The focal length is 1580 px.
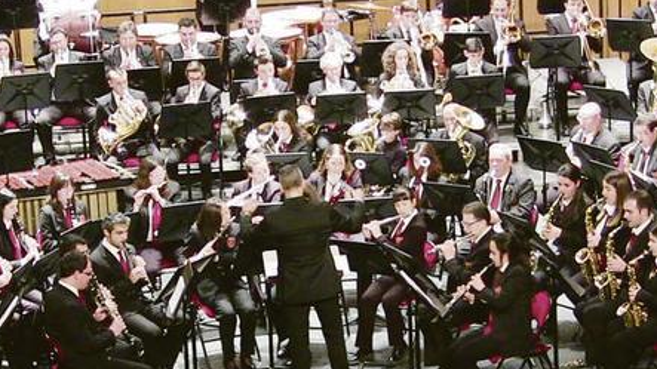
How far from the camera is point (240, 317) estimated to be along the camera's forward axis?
1026cm

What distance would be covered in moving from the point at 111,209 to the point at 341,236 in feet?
9.35

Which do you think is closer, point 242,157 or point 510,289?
point 510,289

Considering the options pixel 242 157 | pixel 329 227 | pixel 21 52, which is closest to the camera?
pixel 329 227

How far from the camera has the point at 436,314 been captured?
988 centimetres

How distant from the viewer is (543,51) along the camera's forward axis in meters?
13.6

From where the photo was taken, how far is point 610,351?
9599mm

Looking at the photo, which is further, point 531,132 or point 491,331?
point 531,132

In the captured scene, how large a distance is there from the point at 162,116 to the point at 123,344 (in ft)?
10.2

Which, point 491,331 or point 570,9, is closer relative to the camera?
point 491,331

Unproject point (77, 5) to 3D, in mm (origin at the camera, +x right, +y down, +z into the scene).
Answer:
(-2358, -1688, 14808)

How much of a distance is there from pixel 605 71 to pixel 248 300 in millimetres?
7355

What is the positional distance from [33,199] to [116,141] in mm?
1197

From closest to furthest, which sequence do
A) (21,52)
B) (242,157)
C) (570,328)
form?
(570,328)
(242,157)
(21,52)

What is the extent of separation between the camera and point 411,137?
13.5m

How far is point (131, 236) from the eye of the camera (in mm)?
10828

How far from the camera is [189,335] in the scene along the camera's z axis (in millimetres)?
10310

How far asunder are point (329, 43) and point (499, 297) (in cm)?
529

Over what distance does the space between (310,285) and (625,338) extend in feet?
6.37

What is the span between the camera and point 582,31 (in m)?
14.4

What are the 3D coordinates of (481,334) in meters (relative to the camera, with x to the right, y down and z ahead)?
(0.92, 0.90, 9.48)

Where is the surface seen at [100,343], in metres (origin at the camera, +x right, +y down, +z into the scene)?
(-1.34, 0.93, 9.25)

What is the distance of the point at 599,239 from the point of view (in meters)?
10.2
